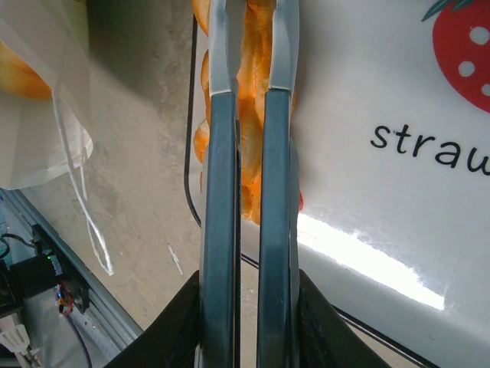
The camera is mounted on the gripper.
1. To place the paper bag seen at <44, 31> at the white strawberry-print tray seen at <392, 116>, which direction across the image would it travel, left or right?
right
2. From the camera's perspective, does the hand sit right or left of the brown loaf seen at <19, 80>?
right
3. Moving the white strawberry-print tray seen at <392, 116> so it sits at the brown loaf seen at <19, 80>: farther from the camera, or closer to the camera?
farther
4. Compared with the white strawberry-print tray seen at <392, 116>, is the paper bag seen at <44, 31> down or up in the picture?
up
